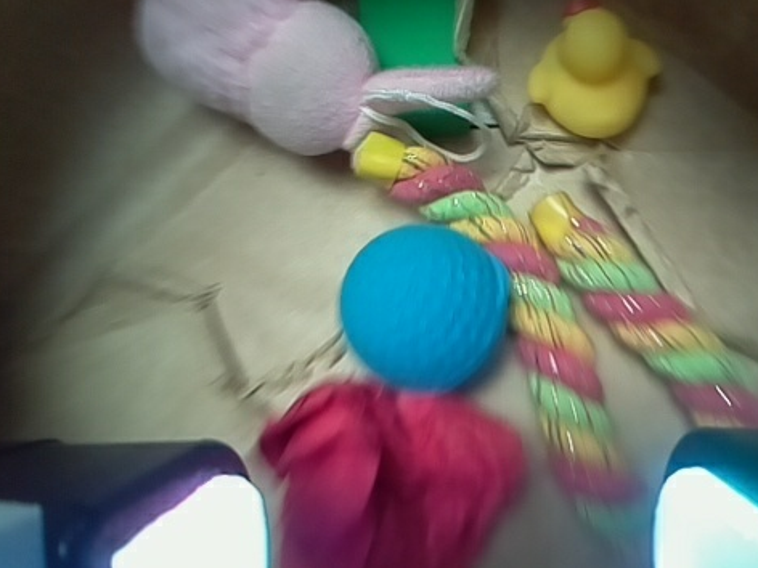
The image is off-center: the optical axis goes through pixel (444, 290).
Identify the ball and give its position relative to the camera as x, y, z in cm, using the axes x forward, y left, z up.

(12.0, 0.4, -0.4)

